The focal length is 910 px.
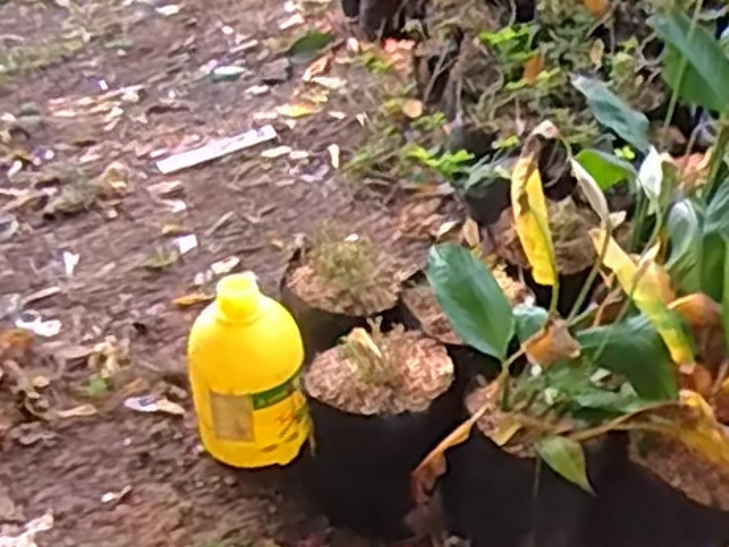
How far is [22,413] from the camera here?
1159 millimetres

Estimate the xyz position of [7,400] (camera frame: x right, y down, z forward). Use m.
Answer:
(-0.457, 0.163, 1.176)

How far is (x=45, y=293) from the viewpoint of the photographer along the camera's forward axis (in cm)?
139.1

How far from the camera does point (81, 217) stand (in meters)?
1.55

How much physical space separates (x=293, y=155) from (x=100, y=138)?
41.7 centimetres

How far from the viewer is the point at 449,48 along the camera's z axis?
1.54 m

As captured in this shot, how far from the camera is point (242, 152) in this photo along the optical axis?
160.8 centimetres

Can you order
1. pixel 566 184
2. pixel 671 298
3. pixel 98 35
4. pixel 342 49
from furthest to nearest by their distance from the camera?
pixel 98 35
pixel 342 49
pixel 566 184
pixel 671 298

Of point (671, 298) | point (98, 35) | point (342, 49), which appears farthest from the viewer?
point (98, 35)

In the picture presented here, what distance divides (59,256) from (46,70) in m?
0.67

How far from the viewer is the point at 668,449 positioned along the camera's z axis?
0.86 m

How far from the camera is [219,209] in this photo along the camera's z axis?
4.937 feet

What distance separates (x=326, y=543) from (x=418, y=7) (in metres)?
1.01

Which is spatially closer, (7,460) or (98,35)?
(7,460)

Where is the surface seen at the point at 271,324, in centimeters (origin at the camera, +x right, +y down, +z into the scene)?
(-9.8, 5.4, 96.2)

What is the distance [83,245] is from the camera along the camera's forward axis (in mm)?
1484

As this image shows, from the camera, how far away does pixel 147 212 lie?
151.7 centimetres

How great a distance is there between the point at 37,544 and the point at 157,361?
0.31 metres

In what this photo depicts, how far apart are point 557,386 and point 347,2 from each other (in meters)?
1.24

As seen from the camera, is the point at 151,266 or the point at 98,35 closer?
the point at 151,266

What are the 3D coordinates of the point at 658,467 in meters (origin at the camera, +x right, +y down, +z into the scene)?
(0.280, 0.184, 0.862)

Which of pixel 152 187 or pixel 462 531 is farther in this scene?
pixel 152 187

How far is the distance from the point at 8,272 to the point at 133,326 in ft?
0.97
